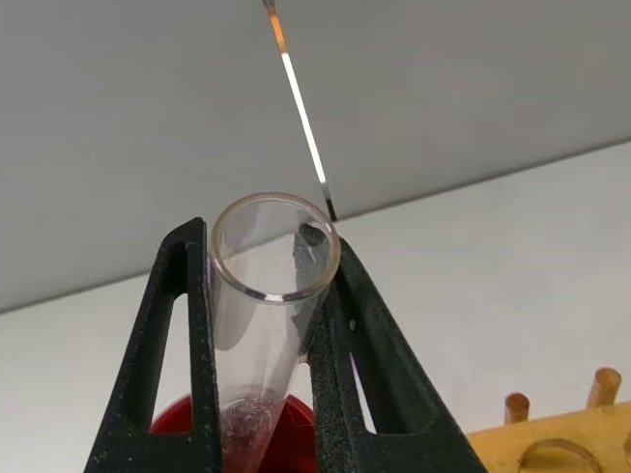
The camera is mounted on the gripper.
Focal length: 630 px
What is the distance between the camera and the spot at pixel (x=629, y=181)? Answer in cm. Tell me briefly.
About 38.2 cm from the camera.
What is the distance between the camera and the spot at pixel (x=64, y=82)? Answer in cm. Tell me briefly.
About 29.8 cm from the camera.
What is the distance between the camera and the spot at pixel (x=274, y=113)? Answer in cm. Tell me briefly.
About 33.7 cm from the camera.
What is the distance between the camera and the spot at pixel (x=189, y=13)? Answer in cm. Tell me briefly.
About 28.6 cm from the camera.
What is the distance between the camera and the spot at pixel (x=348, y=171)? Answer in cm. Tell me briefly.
About 37.9 cm from the camera.
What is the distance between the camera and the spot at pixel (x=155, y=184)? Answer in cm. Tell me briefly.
About 35.9 cm from the camera.
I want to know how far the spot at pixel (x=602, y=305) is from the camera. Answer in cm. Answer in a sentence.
The spot at pixel (x=602, y=305) sits about 33.4 cm away.
